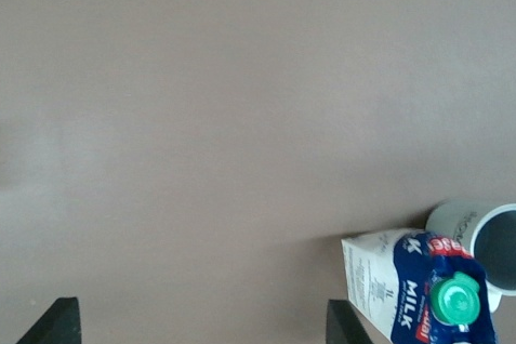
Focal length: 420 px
For the fingertips to be even with the cup, the arm must advance 27 centimetres.
The TCP must translate sideways to align with the cup, by 31 centimetres right.
